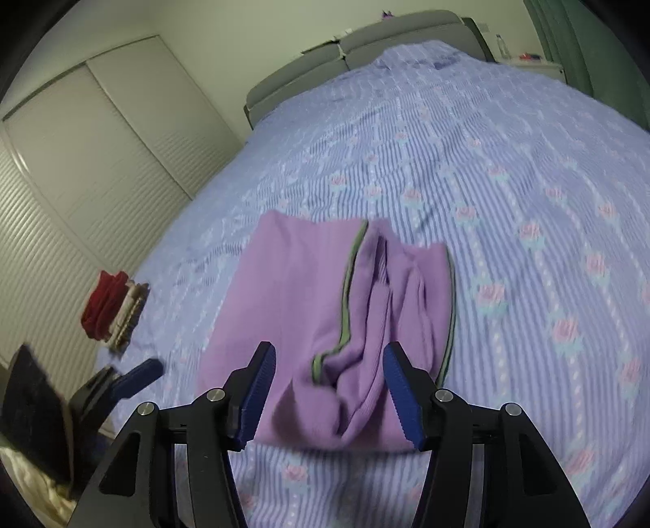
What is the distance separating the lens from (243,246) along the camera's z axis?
14.20 inches

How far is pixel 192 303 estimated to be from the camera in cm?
34.7

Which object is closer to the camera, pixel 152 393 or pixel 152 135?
pixel 152 393

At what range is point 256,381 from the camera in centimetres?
8.7

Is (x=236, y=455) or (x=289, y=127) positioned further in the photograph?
(x=289, y=127)

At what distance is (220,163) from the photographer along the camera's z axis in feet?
6.300

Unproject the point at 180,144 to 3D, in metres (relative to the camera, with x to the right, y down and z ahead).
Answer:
(-1.184, -1.088, 1.547)

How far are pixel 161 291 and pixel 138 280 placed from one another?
394 millimetres

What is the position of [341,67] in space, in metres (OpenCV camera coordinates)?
(0.087, -1.388, 1.202)

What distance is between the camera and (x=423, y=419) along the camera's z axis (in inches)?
2.50

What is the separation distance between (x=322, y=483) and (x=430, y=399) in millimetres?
115

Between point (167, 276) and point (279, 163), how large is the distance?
380 millimetres

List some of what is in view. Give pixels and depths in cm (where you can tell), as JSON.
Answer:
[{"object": "striped bedspread", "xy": [508, 171], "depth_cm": 18.9}, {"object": "purple garment", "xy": [309, 309]}, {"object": "headboard", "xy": [366, 45]}]

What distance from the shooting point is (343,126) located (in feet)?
1.614

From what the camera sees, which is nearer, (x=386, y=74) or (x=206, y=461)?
(x=206, y=461)

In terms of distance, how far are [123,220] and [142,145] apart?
606 mm

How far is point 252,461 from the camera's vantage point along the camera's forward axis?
15.9cm

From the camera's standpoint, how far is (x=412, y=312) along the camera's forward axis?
0.495 ft
